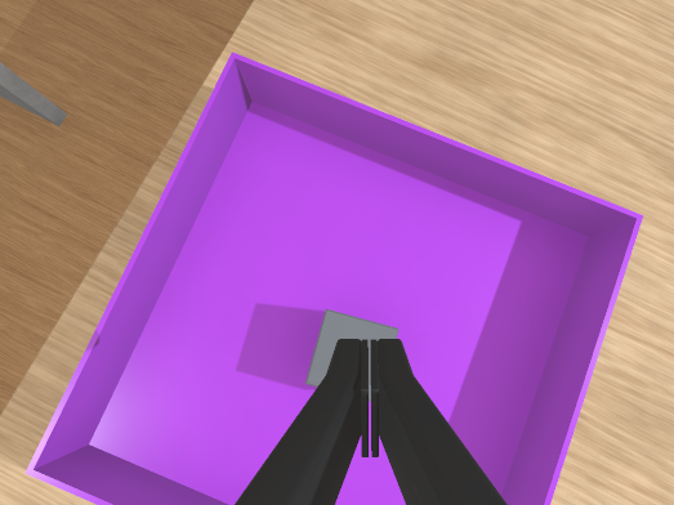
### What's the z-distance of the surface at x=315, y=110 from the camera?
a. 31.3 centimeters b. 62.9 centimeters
a. 31.3 centimeters

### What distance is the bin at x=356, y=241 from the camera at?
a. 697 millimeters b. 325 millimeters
b. 325 millimeters

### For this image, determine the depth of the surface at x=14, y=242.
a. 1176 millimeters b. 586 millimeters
a. 1176 millimeters

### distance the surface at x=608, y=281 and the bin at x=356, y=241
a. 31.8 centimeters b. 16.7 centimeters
b. 16.7 centimeters

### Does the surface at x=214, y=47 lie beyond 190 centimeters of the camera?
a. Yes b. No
b. No

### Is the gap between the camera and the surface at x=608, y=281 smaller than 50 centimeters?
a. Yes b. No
a. Yes

